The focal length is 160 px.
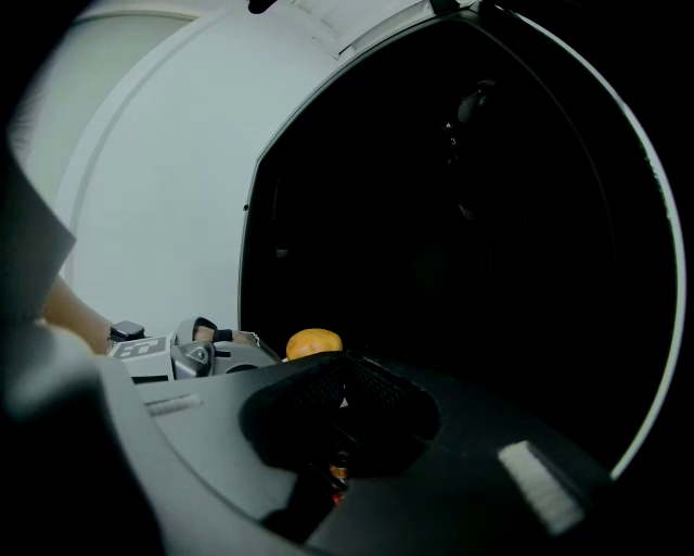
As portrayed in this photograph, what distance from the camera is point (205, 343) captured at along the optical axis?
11.8 cm

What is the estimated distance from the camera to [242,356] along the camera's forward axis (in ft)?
0.46

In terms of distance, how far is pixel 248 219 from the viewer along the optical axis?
0.755 feet

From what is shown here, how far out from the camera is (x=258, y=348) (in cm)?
15.4

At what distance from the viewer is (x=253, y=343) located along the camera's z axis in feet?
0.51
